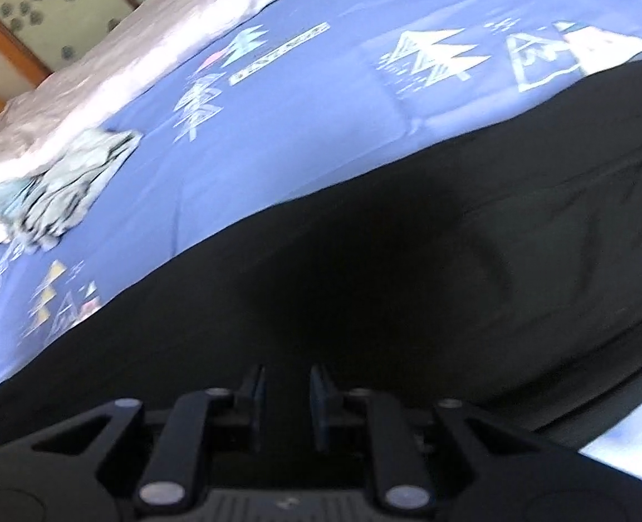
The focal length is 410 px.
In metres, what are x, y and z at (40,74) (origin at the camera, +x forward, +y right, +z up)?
(1.925, -1.671, 1.168)

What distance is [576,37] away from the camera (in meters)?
0.30

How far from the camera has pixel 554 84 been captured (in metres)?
0.29

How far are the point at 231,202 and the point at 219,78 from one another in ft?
1.17

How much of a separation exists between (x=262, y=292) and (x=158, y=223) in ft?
0.81

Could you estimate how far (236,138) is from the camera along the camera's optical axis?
0.48m

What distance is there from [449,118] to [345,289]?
179 mm

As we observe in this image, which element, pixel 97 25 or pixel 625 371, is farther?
pixel 97 25

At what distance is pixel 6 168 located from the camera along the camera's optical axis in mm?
969

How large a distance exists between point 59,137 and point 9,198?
0.26m

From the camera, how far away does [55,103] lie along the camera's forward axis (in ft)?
3.82

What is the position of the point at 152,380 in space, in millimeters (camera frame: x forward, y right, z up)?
(286, -125, -89)

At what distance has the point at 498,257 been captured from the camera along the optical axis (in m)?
0.22

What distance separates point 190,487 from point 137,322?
1.007 ft

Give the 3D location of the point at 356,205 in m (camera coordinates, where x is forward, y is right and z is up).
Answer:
(0.292, 0.025, 0.039)

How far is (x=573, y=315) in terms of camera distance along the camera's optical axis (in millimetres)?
182

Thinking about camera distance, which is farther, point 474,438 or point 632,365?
point 632,365

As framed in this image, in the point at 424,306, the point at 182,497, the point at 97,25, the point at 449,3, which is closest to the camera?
the point at 182,497

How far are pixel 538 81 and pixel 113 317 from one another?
436 millimetres

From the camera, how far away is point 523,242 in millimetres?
218

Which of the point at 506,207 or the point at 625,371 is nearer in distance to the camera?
the point at 625,371

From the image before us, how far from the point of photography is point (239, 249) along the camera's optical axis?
31.9cm

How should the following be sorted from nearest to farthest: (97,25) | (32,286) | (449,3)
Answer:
(449,3), (32,286), (97,25)
